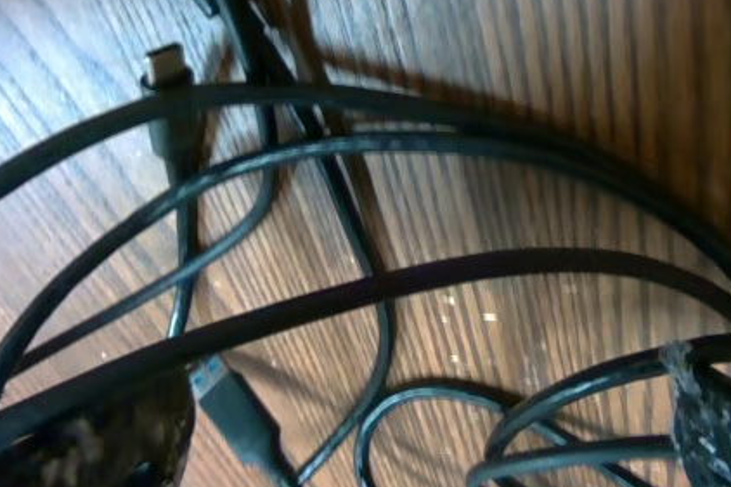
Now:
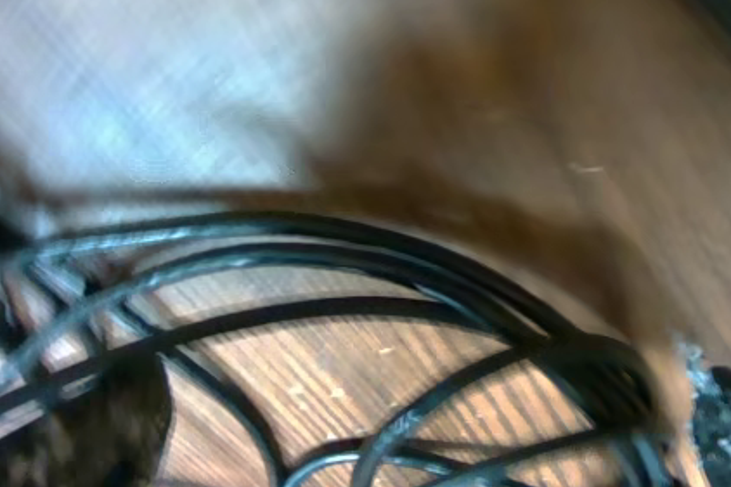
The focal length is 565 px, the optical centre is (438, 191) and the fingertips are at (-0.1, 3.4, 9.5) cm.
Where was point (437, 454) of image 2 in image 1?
[562, 428]
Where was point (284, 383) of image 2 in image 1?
[442, 290]
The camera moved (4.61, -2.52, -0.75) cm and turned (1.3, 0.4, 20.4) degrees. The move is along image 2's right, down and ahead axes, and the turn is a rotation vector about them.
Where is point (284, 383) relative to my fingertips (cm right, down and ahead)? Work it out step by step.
In image 1: (442, 290)
Lens distortion: small
With the camera's turn undone = (442, 290) rotated by (-1.3, -0.4, -20.4) degrees = (475, 296)
Shift in x = 475 - 284 = 191 px
Pixels from centre = 475 - 438 = 37 px
Depth = (focal length × move right - pixels from centre × move ahead) / shift = (565 × 4.61 - 37 × (-0.75)) / 191 = (2604.65 - (-27.75)) / 191 = 2632.4 / 191 = 13.8 cm
Right of the camera = (x - centre x) × depth / focal length = (284 - 438) × 13.8 / 565 = -3.8 cm
Down from the camera = (y - centre y) × depth / focal length = (383 - 191) × 13.8 / 565 = 4.7 cm
From the fingertips = (right, down, depth) - fingertips = (-3.8, 4.7, 13.8) - (-0.1, 3.4, 9.5) = (-3.7, 1.3, 4.3) cm
Between the fingers? no
